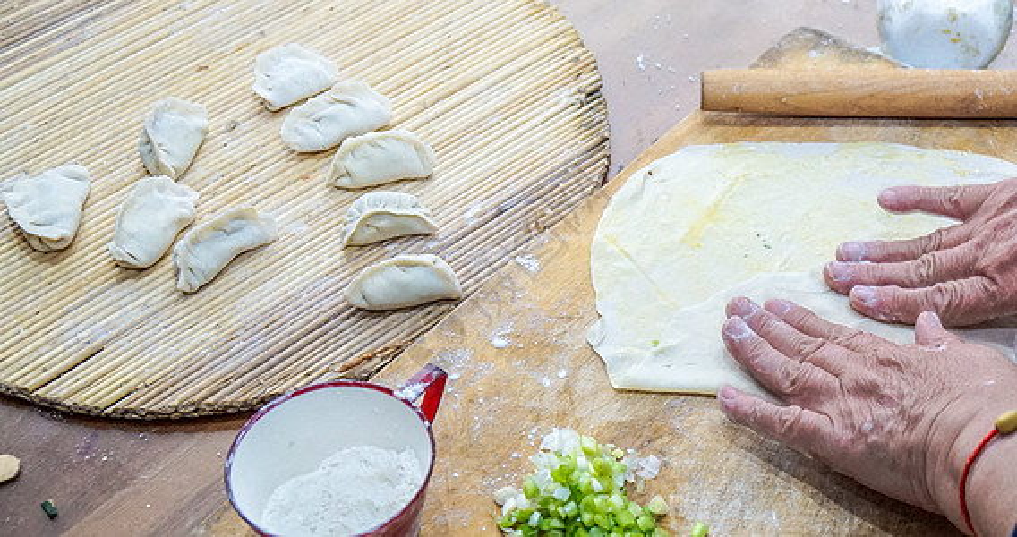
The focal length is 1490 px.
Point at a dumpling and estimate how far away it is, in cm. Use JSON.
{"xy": [403, 283], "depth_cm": 109.2}
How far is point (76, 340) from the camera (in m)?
1.092
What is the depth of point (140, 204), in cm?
115.2
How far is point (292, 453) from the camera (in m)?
0.910
